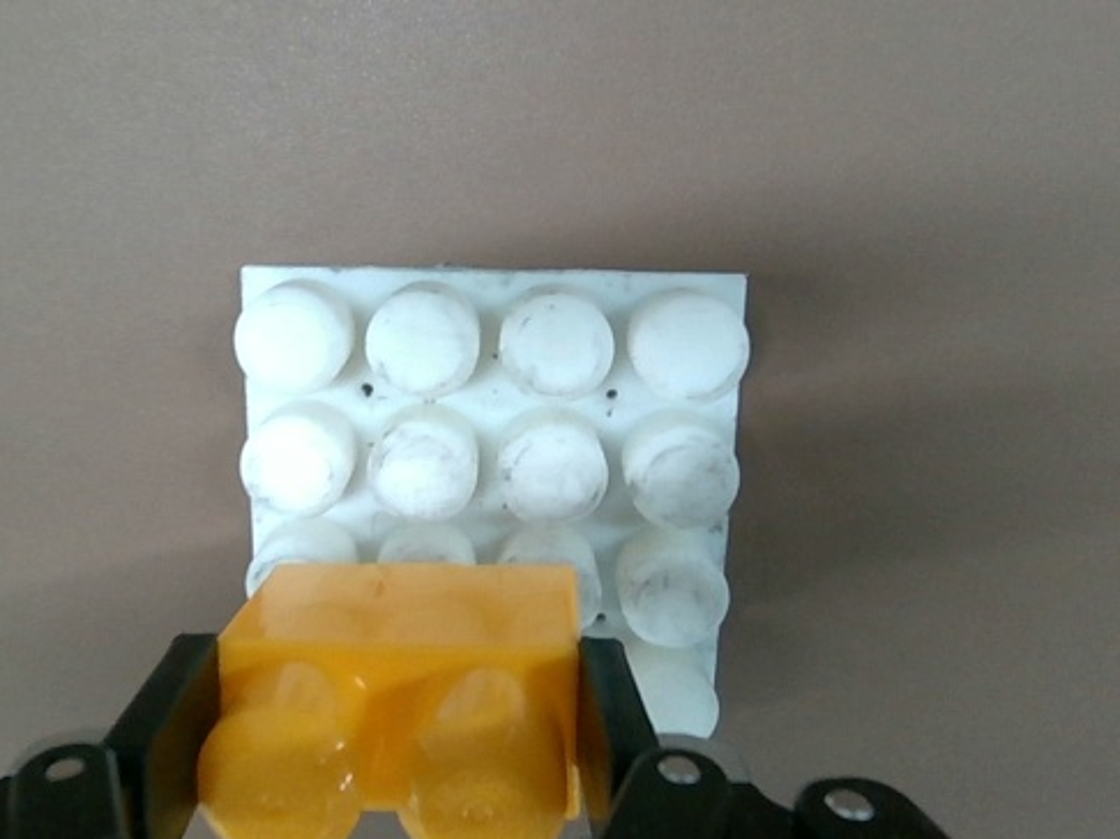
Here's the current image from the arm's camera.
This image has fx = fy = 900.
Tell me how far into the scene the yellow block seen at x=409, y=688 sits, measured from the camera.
Somewhere near 142 millimeters.
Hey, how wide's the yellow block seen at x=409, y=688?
Close to 55 millimeters.
